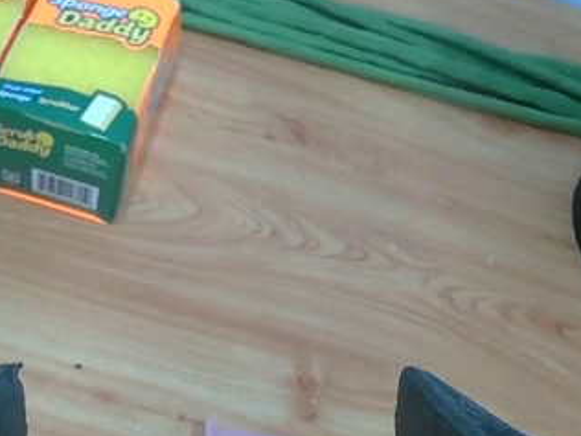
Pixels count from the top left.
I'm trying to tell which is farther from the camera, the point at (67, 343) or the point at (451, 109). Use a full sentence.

Of the point at (67, 343) and the point at (451, 109), the one with the larger depth is the point at (451, 109).

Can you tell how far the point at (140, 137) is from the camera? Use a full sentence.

Measured from the camera, the point at (140, 137) is 431 mm away.

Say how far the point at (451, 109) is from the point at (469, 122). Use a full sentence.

The distance of the point at (451, 109) from the point at (469, 122) is about 16 mm.

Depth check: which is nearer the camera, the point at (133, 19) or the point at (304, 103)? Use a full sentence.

Between the point at (304, 103) and the point at (133, 19), the nearer to the camera turns out to be the point at (133, 19).

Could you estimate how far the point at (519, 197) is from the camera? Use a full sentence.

The point at (519, 197) lies at roughly 542 mm from the camera.

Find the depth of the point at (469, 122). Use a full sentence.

The image puts the point at (469, 122) at a depth of 571 mm.

